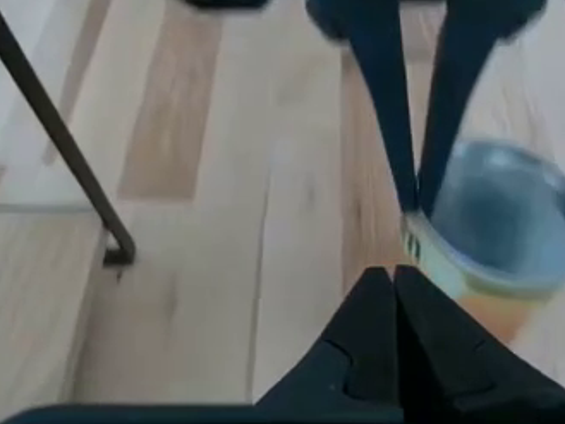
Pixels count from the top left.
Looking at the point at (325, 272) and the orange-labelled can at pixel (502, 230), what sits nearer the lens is the orange-labelled can at pixel (502, 230).
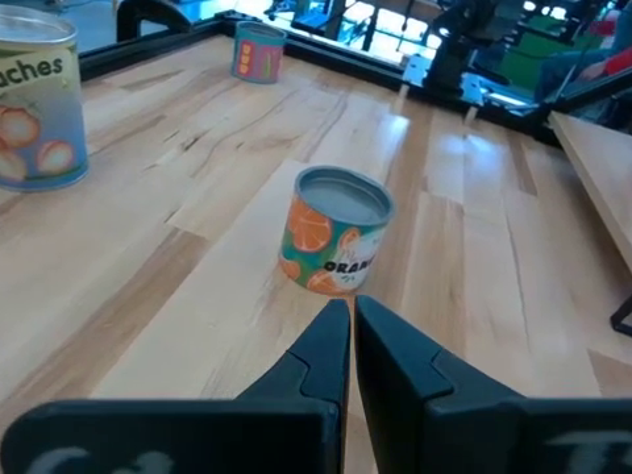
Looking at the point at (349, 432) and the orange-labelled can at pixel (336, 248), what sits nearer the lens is the point at (349, 432).
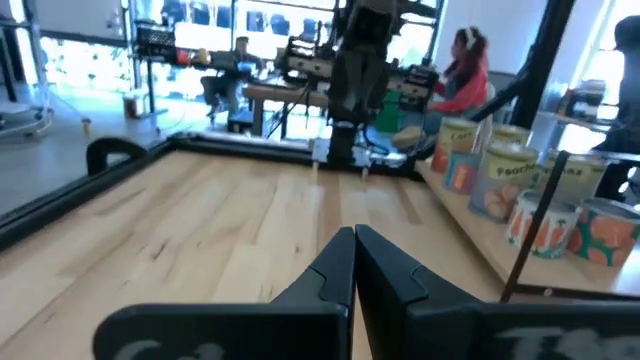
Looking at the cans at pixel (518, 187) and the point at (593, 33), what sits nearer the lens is the cans at pixel (518, 187).
